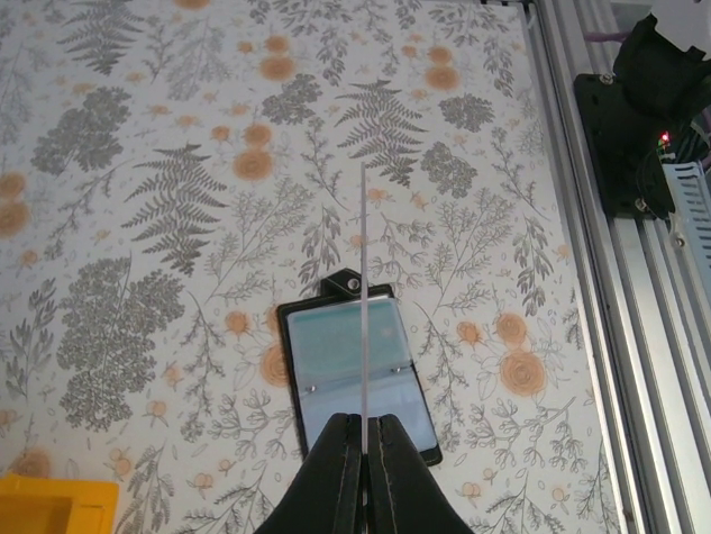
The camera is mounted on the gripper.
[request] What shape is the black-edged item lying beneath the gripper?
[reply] Rectangular, with a small tab on top
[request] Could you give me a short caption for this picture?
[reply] Robot gripper above a botanical-patterned work surface
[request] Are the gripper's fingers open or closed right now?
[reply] Closed, or very nearly
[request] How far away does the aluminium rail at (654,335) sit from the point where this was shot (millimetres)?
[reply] 433
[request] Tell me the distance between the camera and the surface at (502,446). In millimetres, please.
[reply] 386
